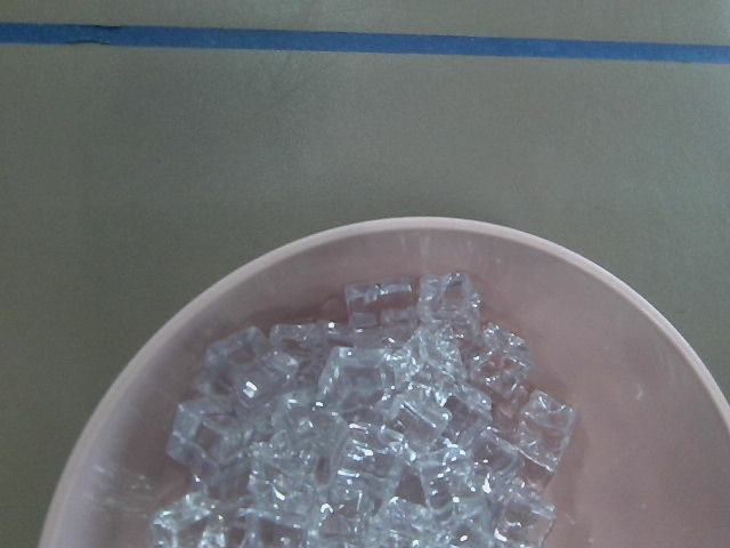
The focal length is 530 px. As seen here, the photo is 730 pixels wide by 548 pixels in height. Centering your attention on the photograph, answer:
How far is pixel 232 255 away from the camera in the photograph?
242 mm

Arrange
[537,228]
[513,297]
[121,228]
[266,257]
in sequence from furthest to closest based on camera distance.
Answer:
[537,228], [121,228], [513,297], [266,257]

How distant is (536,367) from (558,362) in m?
0.011

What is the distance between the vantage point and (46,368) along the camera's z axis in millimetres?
226

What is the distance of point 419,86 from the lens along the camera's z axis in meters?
0.265

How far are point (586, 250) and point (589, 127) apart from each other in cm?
6.5

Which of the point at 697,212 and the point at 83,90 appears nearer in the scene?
the point at 83,90

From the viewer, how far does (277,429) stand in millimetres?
184

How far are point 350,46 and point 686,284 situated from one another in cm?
21.1

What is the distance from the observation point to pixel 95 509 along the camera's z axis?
144mm

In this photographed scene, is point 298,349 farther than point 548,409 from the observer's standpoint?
No

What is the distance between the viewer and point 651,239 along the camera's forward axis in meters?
0.274

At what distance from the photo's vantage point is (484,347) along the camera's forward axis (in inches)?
8.08

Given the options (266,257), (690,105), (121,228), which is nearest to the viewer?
(266,257)

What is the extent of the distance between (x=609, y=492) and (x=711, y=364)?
0.111 metres

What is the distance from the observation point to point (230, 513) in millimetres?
184

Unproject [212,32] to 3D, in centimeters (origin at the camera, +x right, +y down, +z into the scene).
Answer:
(-7.4, -11.5, 25.2)

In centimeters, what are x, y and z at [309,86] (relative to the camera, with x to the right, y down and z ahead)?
(-2.8, -9.0, 25.6)

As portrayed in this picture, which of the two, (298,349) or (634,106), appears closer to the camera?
(298,349)

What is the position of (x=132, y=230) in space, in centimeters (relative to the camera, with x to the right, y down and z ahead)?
(-10.5, -1.9, 23.7)

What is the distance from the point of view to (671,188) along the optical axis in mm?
279

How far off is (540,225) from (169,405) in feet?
0.627

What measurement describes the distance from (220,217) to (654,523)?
0.213 meters
